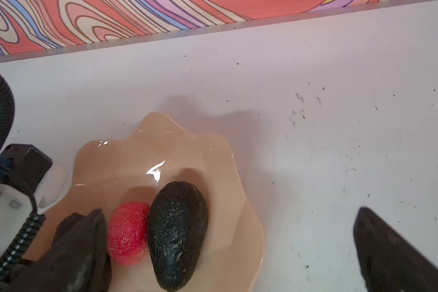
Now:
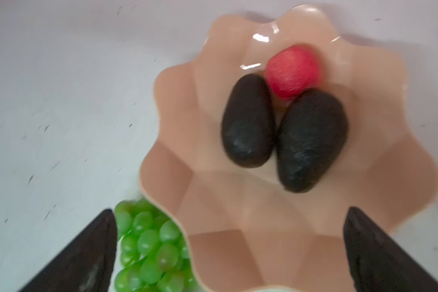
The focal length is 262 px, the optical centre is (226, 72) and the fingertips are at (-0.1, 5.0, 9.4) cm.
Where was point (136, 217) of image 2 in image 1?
out of view
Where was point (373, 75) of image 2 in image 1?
[215, 155]
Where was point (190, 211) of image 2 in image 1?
out of view
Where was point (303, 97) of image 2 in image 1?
[160, 196]
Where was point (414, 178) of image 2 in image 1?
[253, 245]
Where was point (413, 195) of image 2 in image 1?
[254, 259]
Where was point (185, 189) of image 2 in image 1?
out of view
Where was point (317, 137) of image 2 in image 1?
[176, 232]
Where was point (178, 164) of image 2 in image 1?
out of view
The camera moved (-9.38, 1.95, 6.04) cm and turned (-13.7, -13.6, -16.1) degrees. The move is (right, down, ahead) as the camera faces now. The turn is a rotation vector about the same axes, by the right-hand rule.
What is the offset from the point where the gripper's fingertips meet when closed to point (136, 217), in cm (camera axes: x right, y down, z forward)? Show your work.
Same point in image 1: out of view, so can't triangulate
Depth ≈ 24.2 cm
Right of the camera ≈ -8.4 cm
Down from the camera ≈ 12.5 cm
From the fingertips = (right, down, depth) - fingertips = (-8.4, 12.5, 24.2) - (-0.1, 5.0, 9.4) = (-8.3, 7.5, 14.8) cm
Is that point where the fingertips would close? no
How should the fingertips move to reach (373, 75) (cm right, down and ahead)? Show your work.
Same point in image 1: (215, 155)
Lens distortion: small
Without the rotation = (215, 155) rotated by (13.7, 13.6, 16.1) degrees = (263, 93)
Shift in x = 263 - 373 = -110 px
Pixels from centre = 263 - 226 = 37 px
Depth = (focal length * move right - pixels from centre * move ahead) / shift = (262 * (-9.38) - 37 * 6.04) / (-110) = (-2457.56 - 223.48) / (-110) = -2681.04 / (-110) = 24.4 cm
Right of the camera = (x - centre x) * depth / focal length = (373 - 226) * 24.4 / 262 = 13.7 cm
Down from the camera = (y - centre y) * depth / focal length = (75 - 72) * 24.4 / 262 = 0.3 cm
From the fingertips = (right, down, depth) - fingertips = (13.7, 0.3, 24.4) - (-0.1, 5.0, 9.4) = (13.8, -4.7, 15.0) cm
Is that point where the fingertips would close? no
